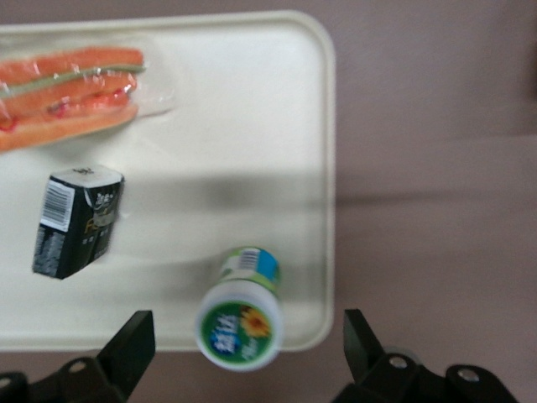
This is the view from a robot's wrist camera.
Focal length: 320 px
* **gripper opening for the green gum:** 50mm
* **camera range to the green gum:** 196mm
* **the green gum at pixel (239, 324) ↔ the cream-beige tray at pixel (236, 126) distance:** 143mm
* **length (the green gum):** 91mm
